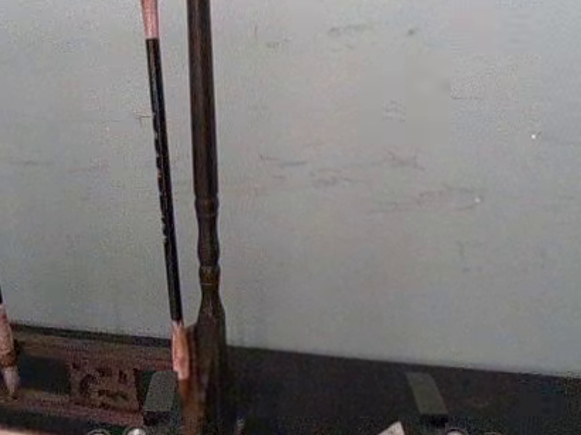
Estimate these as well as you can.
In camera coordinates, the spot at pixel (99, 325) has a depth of 22.4 inches.
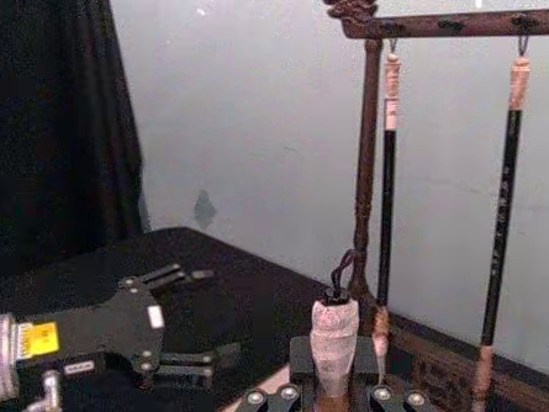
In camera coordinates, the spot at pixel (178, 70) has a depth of 32.2 inches.
